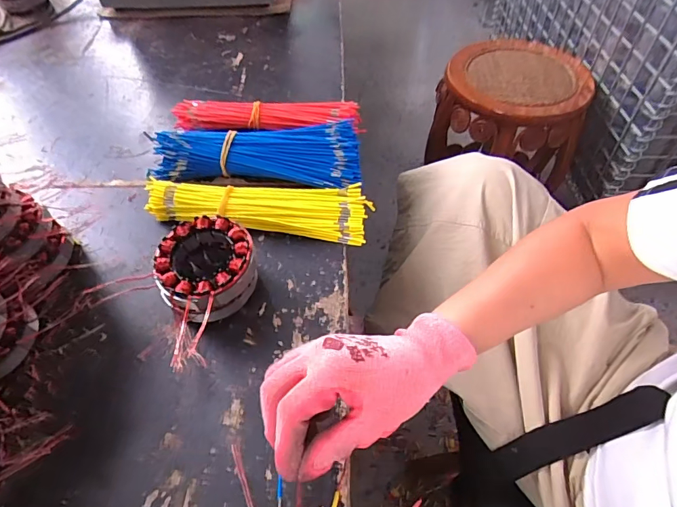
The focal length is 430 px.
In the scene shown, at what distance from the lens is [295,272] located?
0.44 m

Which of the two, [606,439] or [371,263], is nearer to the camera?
[606,439]

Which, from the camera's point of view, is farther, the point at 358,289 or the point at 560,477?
the point at 358,289

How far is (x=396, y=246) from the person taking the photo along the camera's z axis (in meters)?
0.64

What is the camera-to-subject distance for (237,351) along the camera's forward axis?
39.3 centimetres

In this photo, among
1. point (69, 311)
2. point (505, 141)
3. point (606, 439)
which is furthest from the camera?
point (505, 141)

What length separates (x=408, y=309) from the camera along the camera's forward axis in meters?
0.54

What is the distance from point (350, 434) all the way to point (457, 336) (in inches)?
3.95

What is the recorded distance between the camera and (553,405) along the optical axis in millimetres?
430

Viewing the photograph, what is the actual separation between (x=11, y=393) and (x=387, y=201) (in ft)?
3.30

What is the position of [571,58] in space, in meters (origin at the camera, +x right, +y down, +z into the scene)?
(0.549, -0.459, 1.017)

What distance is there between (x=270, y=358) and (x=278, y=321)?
0.04 m

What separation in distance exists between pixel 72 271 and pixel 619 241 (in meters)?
0.50

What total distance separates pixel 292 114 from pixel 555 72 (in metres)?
0.71

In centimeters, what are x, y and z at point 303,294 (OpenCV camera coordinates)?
(-3.4, 4.1, 42.4)

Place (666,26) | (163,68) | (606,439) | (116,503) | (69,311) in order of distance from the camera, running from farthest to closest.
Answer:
(666,26), (163,68), (69,311), (606,439), (116,503)

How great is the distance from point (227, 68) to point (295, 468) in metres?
0.61

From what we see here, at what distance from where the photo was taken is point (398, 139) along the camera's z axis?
140.6 centimetres

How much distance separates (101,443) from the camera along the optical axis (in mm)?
350

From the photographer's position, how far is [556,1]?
3.604 ft

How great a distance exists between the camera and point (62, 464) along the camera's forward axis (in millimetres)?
341

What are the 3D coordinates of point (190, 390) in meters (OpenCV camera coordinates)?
(-0.128, 0.118, 0.374)
